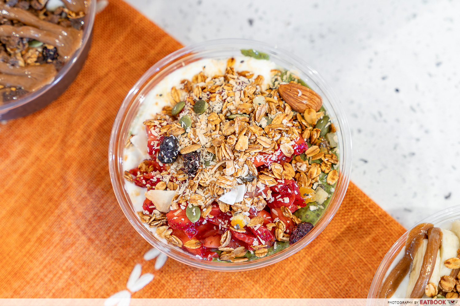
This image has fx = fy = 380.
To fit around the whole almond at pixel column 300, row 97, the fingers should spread 1.3 cm.
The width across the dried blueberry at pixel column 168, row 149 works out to 0.9 cm.
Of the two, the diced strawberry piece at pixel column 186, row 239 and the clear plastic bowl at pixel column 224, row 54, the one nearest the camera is the diced strawberry piece.
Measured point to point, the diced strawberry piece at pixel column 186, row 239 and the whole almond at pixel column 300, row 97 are 9.0 cm apart.
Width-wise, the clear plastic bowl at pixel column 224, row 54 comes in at 12.5 cm.
